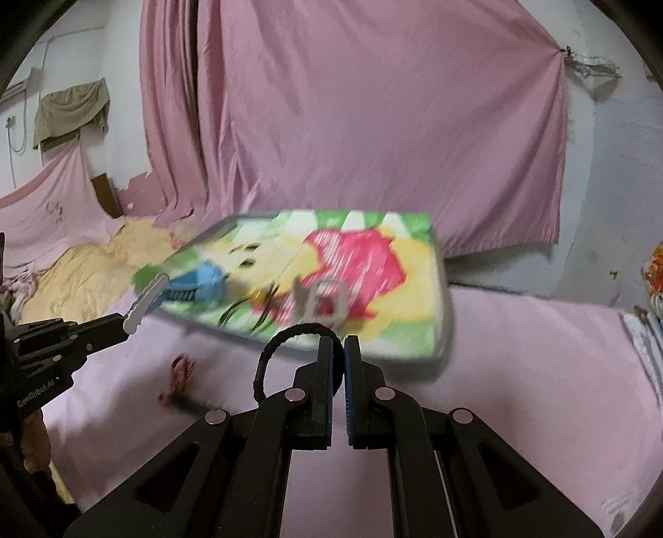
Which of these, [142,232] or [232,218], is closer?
[232,218]

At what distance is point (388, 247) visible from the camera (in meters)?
0.34

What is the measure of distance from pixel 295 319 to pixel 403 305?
110 millimetres

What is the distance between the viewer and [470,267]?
3.603 feet

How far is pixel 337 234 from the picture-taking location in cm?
37.3

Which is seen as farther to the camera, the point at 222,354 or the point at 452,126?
the point at 452,126

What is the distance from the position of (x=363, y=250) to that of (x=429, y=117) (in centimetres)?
73.6

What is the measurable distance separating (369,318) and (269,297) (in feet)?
0.33

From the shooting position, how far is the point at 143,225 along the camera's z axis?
58.76 inches

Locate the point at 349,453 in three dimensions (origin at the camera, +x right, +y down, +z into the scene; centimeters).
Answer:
(1.1, 11.8, 14.3)

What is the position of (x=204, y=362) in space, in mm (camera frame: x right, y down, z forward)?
(-122, 78, 208)

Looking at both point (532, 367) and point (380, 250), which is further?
point (380, 250)

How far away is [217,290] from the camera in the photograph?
252mm

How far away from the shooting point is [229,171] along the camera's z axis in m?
0.92

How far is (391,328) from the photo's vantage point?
0.23 metres

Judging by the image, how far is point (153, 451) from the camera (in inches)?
5.05

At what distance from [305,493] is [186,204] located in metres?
1.76
